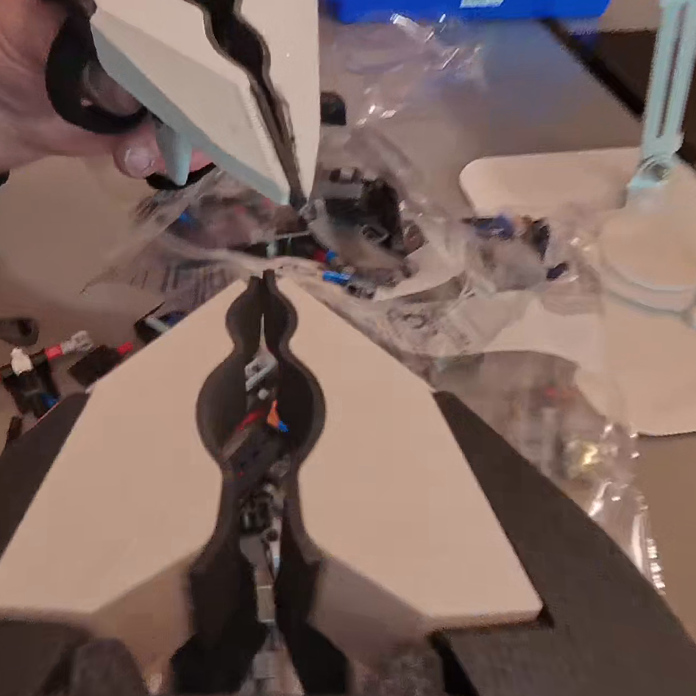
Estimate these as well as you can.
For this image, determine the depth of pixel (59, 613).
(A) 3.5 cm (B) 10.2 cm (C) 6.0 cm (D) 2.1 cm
C
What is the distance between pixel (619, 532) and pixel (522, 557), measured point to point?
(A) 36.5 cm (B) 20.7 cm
B
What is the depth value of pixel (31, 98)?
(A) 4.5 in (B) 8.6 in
B
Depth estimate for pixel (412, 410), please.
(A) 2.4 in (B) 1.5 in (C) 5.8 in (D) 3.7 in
D
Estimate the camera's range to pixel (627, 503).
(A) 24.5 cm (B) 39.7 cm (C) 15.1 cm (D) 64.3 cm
A
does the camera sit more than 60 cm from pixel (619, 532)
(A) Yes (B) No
B
